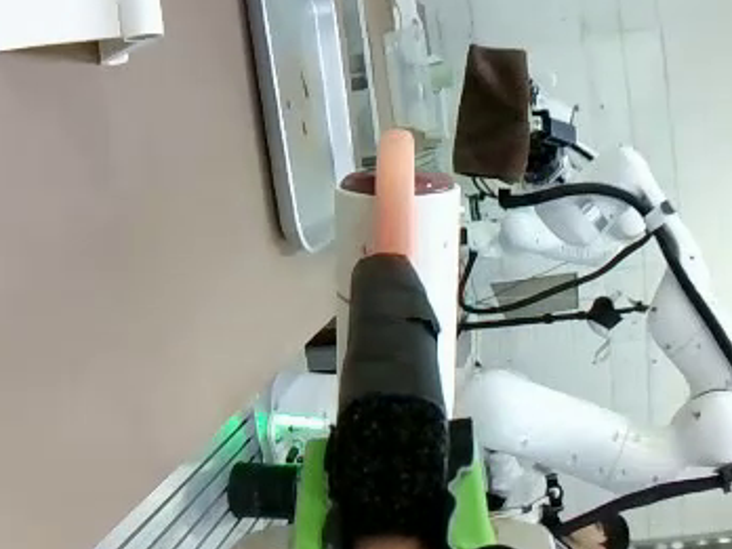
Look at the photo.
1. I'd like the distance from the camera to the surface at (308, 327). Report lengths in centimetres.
94.2
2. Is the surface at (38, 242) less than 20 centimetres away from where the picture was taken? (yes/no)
no
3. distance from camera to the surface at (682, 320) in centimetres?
102.2
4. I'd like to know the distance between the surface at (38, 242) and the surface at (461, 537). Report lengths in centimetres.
41.6
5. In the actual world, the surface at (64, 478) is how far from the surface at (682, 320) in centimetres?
85.7
